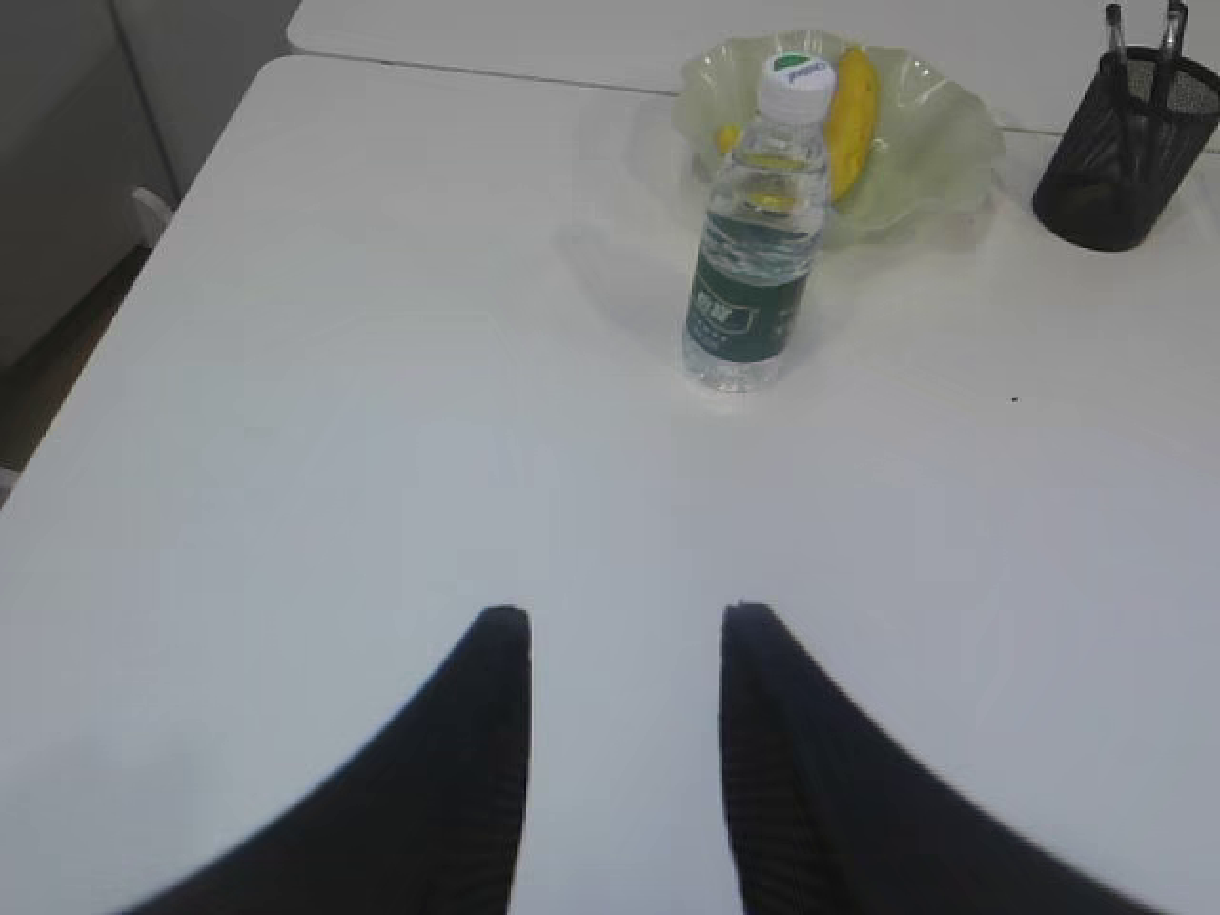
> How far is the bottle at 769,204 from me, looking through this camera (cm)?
43.3 centimeters.
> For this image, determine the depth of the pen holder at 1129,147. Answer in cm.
58.3 centimeters.
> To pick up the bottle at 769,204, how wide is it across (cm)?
5.6 centimeters.
